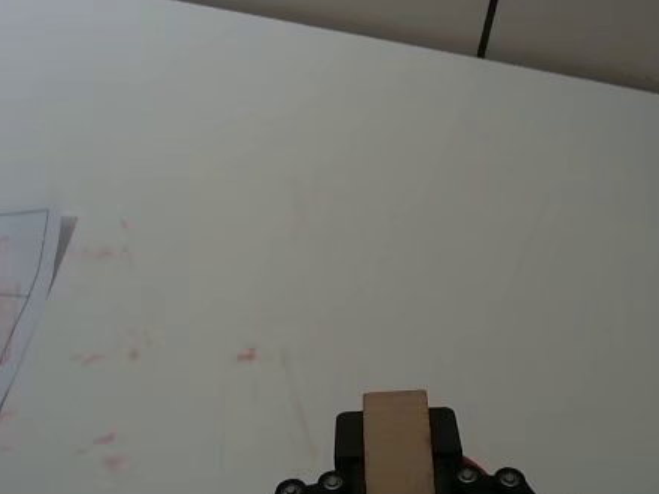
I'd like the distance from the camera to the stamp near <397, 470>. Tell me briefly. Approximately 14.3 cm.
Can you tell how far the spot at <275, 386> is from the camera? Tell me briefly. Somewhere near 23.0 cm.
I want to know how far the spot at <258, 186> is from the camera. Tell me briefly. Somewhere near 29.3 cm.
